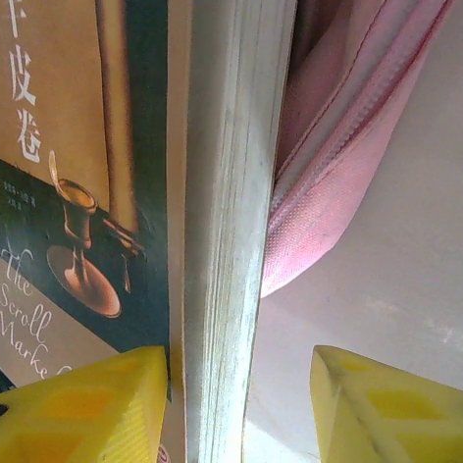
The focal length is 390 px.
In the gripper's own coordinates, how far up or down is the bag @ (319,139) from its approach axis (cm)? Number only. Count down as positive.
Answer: -4.7
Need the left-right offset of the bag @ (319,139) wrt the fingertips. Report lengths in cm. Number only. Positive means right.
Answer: 2.1
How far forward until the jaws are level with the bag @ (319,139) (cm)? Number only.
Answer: 3.3
